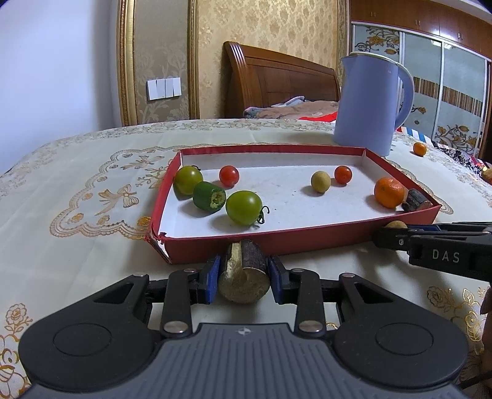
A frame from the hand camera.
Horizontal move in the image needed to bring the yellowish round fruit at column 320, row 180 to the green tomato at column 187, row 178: left.
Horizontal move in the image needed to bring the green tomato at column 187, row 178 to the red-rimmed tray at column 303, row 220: right.
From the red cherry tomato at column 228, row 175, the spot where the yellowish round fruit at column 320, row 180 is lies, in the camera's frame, 11 centimetres right, 1 centimetre down and 1 centimetre back.
